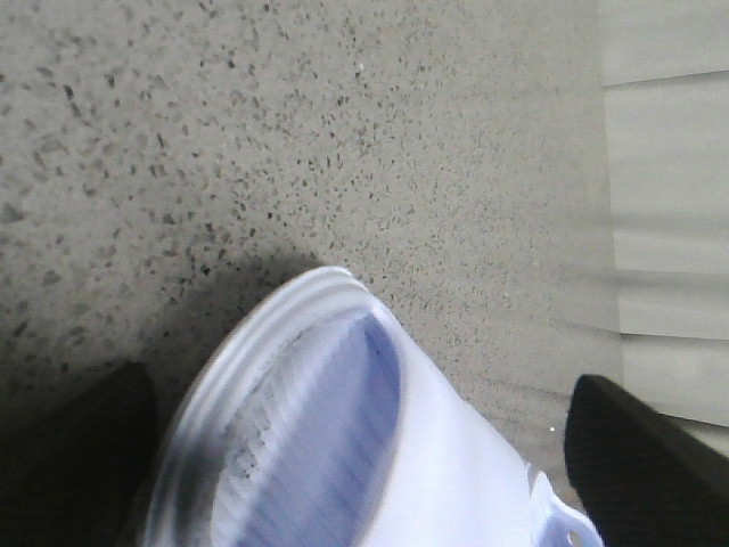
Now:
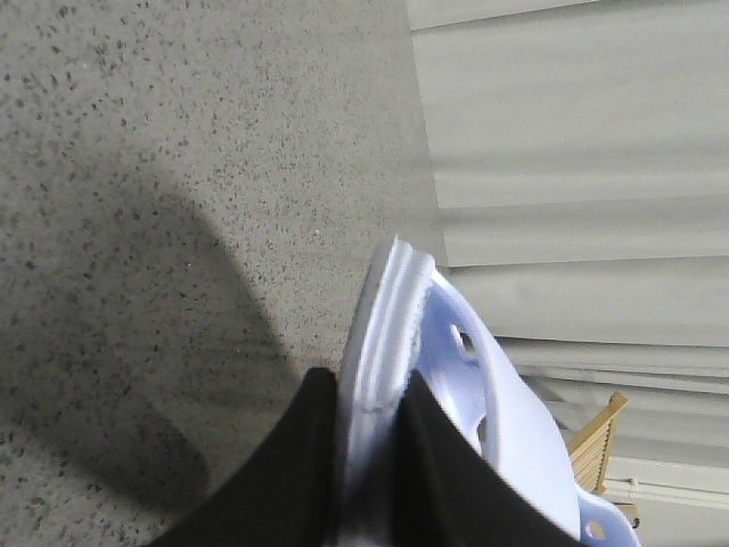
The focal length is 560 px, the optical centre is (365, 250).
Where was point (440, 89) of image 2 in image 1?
[630, 146]
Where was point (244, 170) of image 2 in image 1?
[453, 234]
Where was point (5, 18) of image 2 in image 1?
[302, 111]
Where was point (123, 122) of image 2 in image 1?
[370, 195]
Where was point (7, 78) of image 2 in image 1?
[299, 161]
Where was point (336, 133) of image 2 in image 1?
[530, 195]
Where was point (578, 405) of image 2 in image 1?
out of view
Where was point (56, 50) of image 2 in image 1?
[332, 135]
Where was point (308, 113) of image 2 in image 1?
[508, 177]
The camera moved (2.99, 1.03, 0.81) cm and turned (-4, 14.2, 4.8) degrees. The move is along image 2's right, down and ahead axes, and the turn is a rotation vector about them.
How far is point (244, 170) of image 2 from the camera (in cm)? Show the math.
In image 1: (453, 234)
Lens distortion: small
Without the rotation = (453, 234) rotated by (4, -14.2, -4.8) degrees = (310, 193)
Shift in x = 310 - 244 = 66 px
Pixels from centre = 310 - 365 = -55 px
Depth = (focal length * move right - pixels from centre * move ahead) / shift = (560 * 2.99 - (-55) * 0.81) / 66 = (1674.4 - (-44.55)) / 66 = 1718.95 / 66 = 26.0 cm
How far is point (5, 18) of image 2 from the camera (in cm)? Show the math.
In image 1: (302, 111)
Lens distortion: small
Without the rotation = (302, 111) rotated by (4, -14.2, -4.8) degrees = (137, 70)
Shift in x = 137 - 5 = 132 px
Pixels from centre = 137 - 365 = -228 px
Depth = (focal length * move right - pixels from centre * move ahead) / shift = (560 * 2.99 - (-228) * 0.81) / 132 = (1674.4 - (-184.68)) / 132 = 1859.08 / 132 = 14.1 cm
